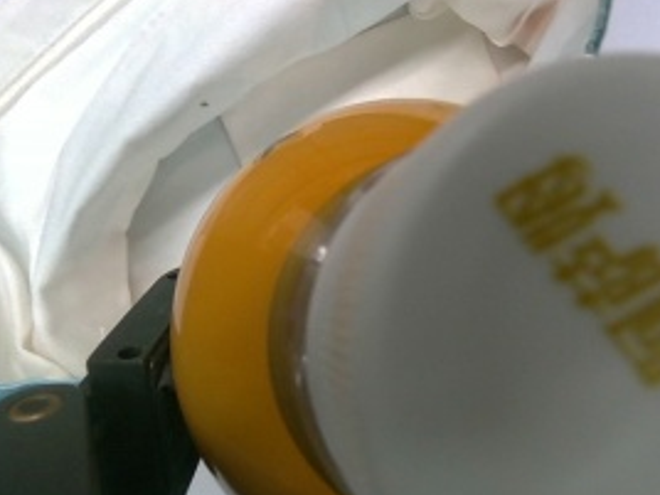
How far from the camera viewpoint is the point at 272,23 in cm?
20.9

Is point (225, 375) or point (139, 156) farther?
point (139, 156)

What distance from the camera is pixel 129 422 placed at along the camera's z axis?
0.084 m

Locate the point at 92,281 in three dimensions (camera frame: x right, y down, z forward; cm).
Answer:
(-10.9, 1.6, 24.5)

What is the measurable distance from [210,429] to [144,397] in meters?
0.012

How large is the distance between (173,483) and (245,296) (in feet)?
0.112

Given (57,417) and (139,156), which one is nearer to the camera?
(57,417)

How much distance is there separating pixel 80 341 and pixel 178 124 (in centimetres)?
10.2

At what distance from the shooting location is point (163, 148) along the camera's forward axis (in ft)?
0.843

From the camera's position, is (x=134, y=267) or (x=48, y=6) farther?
(x=134, y=267)

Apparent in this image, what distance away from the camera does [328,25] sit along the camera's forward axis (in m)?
0.233

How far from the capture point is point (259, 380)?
79 millimetres

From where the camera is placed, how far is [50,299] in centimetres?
21.7

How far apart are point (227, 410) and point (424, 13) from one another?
0.889ft

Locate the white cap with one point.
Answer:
(602, 323)

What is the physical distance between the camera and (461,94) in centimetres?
30.1

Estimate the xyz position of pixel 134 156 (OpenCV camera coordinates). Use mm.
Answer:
(-78, -36, 214)

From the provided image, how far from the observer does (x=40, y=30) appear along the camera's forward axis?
24.5cm
